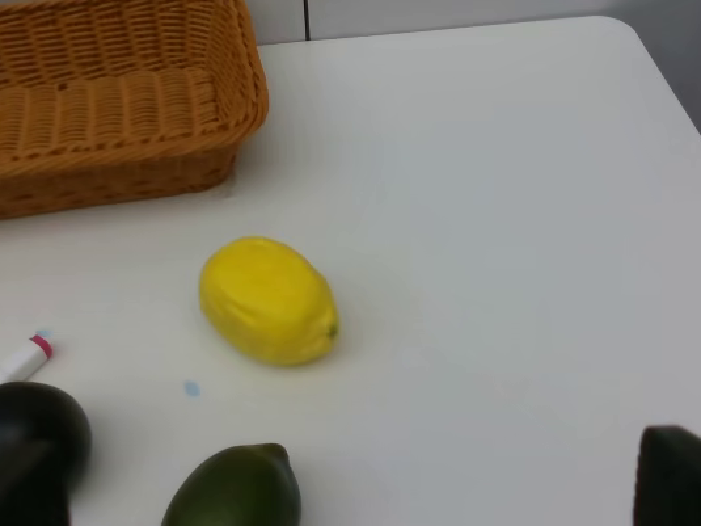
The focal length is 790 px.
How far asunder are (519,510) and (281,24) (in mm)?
451

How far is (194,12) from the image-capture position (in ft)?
2.048

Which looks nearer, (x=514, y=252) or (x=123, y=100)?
(x=514, y=252)

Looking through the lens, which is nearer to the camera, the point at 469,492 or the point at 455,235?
the point at 469,492

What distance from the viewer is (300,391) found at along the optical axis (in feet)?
1.423

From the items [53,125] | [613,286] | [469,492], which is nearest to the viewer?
[469,492]

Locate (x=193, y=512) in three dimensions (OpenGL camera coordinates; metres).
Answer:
(-0.066, -0.104, -0.330)

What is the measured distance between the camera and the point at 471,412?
42.6 centimetres

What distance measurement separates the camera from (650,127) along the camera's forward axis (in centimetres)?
58.7

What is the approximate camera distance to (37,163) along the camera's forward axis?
46.6 cm

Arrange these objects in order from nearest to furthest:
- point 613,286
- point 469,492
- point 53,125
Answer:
point 469,492 < point 613,286 < point 53,125

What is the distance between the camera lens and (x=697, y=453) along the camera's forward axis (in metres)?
0.106

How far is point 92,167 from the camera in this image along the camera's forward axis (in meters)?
0.470

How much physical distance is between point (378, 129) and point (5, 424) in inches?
13.35

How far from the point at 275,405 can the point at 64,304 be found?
0.148 metres

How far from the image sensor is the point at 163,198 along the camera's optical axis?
535 mm

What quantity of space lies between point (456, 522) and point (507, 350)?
0.108 meters

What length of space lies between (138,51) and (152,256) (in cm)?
21.6

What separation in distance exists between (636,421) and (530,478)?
0.225 ft

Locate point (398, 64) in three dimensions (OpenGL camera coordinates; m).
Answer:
(0.039, 0.160, -0.643)

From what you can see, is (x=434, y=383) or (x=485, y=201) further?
(x=485, y=201)

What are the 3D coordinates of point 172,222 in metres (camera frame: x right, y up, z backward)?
(-0.118, 0.027, -0.519)

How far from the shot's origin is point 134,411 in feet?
1.393
